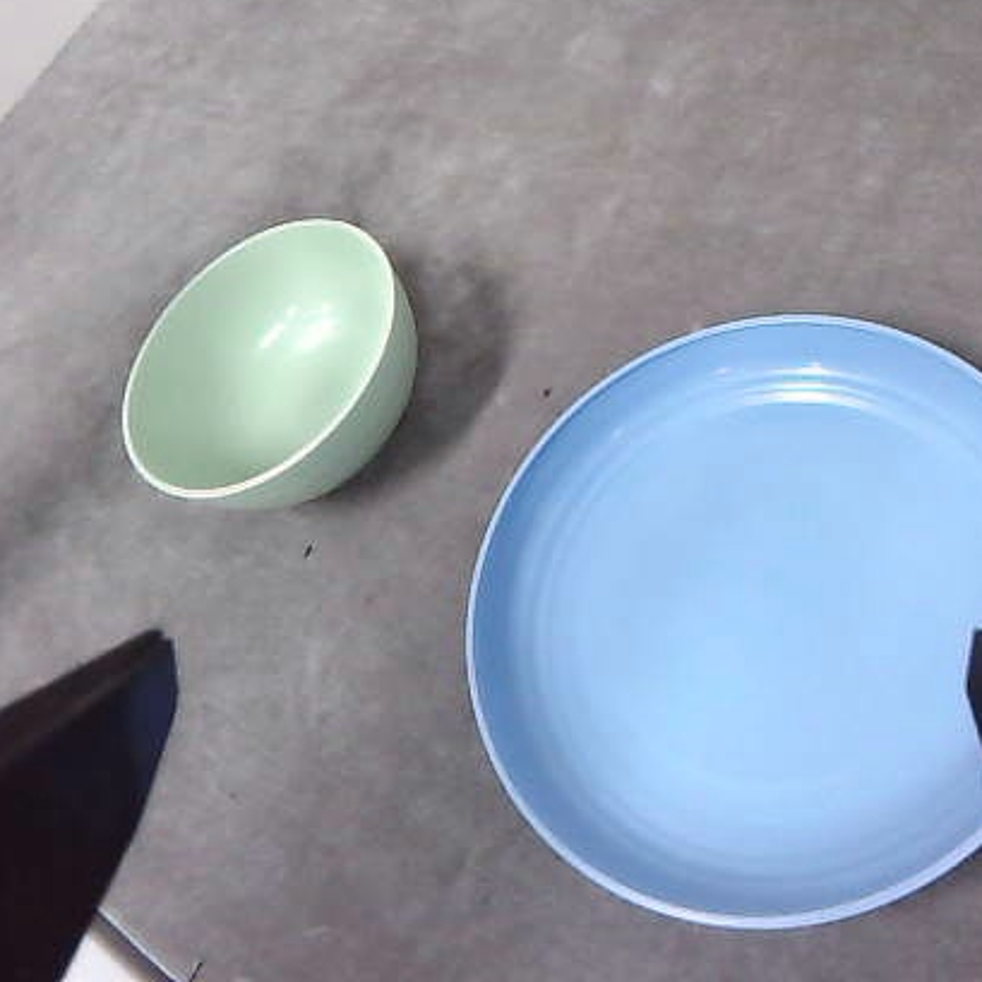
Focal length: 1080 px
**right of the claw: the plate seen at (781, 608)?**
yes

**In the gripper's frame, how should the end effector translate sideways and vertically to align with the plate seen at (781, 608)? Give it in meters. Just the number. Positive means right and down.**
[0.068, 0.118]

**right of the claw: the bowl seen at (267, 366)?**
no

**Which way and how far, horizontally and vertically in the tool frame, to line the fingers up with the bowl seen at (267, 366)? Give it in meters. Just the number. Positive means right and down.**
[-0.142, 0.095]

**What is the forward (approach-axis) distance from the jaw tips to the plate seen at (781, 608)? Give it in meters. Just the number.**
0.200

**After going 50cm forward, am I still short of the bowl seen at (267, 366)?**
no

